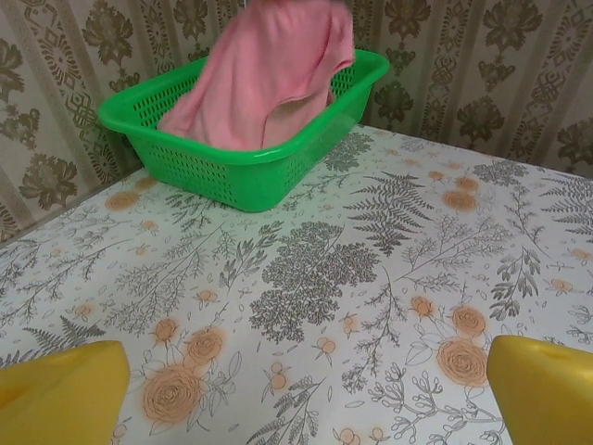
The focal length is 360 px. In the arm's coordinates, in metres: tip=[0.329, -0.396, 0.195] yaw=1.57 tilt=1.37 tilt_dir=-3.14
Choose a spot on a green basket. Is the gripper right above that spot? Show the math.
Green basket: pixel (250, 181)
Where the gripper would land: below the image
Gap right in the image: about -0.054 m
Gap up in the image: about 0.263 m
Image right, in the arm's axes = (cos(yaw), sin(yaw)) = (cos(1.57), sin(1.57)) = (0.001, 1.000)
Image up, in the arm's axes = (-sin(yaw), cos(yaw)) = (-1.000, 0.001)
Move = gap right * image right + gap up * image up = -0.054 * (0.001, 1.000) + 0.263 * (-1.000, 0.001) = (-0.263, -0.054) m
Target = tip + move = (0.329, -0.396) + (-0.263, -0.054) = (0.066, -0.450) m
Distance to move = sqrt((-0.263)^2 + (-0.054)^2) = 0.268 m
Lined up (within 0.02 m)? 0.268 >= 0.02, so no
